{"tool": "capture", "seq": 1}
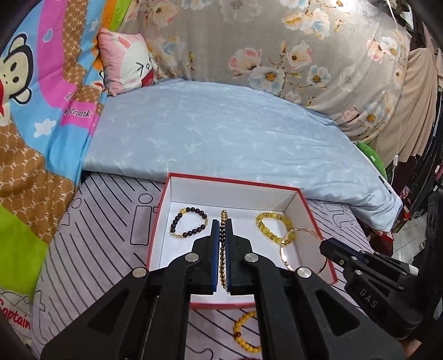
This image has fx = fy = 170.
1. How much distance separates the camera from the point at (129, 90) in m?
0.631 m
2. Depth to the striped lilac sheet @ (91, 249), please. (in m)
0.183 m
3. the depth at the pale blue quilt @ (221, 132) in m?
0.459 m
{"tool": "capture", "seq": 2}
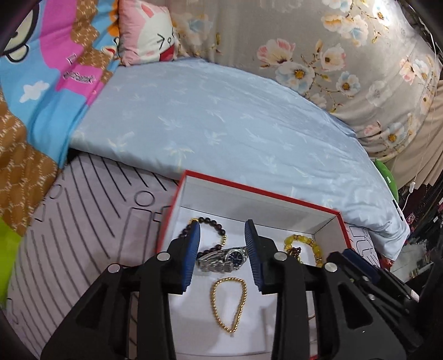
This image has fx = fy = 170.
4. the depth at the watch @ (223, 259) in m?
0.173 m
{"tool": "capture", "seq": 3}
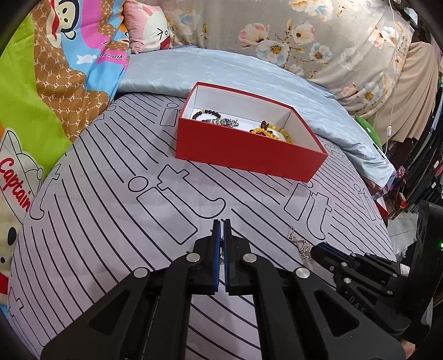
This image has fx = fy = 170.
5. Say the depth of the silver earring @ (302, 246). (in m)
0.190 m
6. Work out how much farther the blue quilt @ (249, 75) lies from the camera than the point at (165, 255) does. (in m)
0.465 m
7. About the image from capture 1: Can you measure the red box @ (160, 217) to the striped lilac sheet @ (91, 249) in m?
0.129 m
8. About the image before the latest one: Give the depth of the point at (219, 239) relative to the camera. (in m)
0.199 m
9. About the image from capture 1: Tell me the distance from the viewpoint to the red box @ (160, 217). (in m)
0.201 m
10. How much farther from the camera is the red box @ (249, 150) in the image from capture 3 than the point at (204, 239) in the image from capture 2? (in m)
0.032 m
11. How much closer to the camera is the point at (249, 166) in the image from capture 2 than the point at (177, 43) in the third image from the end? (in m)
0.440 m
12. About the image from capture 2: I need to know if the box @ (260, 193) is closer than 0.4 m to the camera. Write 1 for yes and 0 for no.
1
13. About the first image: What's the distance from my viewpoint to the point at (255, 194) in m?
0.292 m
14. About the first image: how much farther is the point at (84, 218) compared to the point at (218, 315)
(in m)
0.051 m
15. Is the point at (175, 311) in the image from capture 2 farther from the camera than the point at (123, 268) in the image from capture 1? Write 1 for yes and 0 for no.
0
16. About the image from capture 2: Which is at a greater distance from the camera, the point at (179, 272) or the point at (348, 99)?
the point at (348, 99)
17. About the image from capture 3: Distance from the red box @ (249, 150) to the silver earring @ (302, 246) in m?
0.147 m
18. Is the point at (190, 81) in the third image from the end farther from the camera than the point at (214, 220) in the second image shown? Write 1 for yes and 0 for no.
1
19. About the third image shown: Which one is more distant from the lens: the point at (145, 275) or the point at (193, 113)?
the point at (193, 113)
